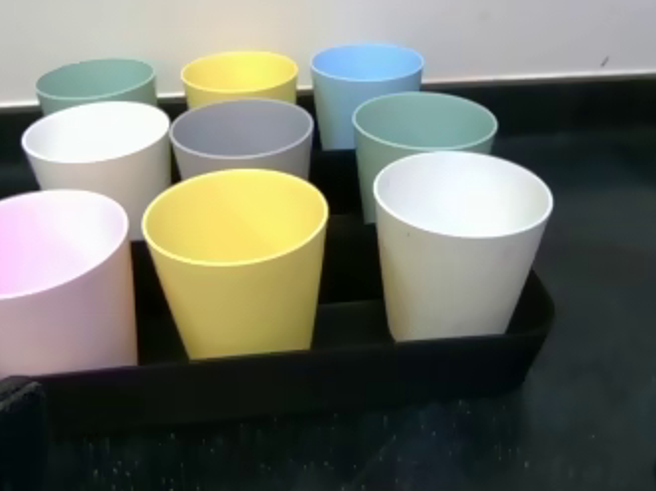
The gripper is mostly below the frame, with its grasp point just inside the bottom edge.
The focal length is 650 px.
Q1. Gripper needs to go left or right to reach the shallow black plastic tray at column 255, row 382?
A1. Left!

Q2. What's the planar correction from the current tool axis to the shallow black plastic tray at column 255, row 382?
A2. Go 1.4 inches to the left and 3.9 inches down.

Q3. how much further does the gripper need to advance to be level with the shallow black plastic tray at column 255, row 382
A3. Looks like 5.4 inches.

